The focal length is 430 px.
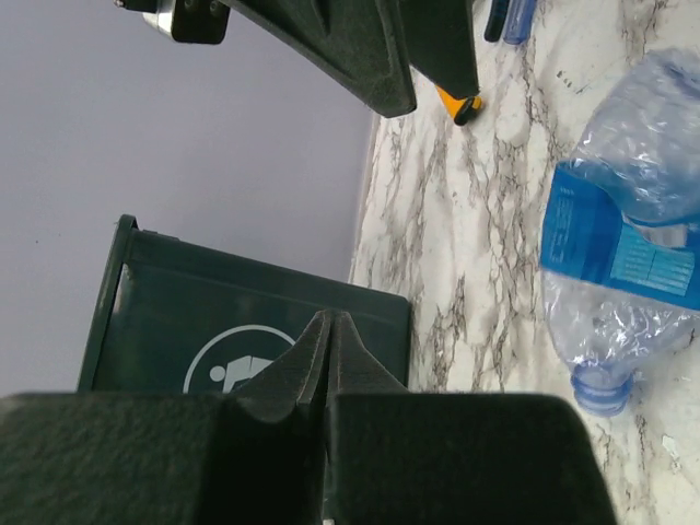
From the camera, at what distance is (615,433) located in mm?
276

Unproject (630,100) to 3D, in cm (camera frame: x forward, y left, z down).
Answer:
(19.2, -12.6, -7.6)

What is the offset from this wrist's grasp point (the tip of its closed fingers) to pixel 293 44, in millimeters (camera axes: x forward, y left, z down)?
(-8, 13, -93)

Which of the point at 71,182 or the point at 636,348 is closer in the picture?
the point at 636,348

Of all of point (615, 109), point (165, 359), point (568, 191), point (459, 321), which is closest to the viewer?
point (615, 109)

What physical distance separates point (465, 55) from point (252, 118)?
61.1 cm

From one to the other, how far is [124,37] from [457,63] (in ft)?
2.232

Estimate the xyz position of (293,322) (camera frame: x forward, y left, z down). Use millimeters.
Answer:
(467, 65, 59)

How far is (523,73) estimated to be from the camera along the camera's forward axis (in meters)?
0.427

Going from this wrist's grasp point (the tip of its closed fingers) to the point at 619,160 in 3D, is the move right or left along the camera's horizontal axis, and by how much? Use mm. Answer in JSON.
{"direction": "right", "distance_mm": 130}

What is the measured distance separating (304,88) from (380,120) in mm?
152

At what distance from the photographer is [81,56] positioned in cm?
65.5

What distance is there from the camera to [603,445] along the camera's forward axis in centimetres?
28.3

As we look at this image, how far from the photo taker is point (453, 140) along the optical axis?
52.9 centimetres

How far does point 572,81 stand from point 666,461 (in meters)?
0.297

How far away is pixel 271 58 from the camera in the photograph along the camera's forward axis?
2.506 ft

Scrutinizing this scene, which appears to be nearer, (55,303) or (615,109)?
(615,109)

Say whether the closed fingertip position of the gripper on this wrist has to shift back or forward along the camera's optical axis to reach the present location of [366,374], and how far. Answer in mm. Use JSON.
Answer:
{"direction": "back", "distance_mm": 59}

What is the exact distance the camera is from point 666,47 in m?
0.292

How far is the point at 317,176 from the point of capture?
79.2 centimetres

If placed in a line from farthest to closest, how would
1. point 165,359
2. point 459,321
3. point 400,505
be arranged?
point 459,321 → point 165,359 → point 400,505

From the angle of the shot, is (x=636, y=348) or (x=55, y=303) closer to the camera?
(x=636, y=348)

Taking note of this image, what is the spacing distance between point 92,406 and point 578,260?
0.249 meters

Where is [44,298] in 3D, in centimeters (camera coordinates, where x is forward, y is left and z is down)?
(63.8, 46.6, 4.6)

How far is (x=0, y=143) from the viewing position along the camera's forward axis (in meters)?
0.617

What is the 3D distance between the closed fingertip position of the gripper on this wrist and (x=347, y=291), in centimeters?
35.8

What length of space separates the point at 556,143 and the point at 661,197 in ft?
0.668
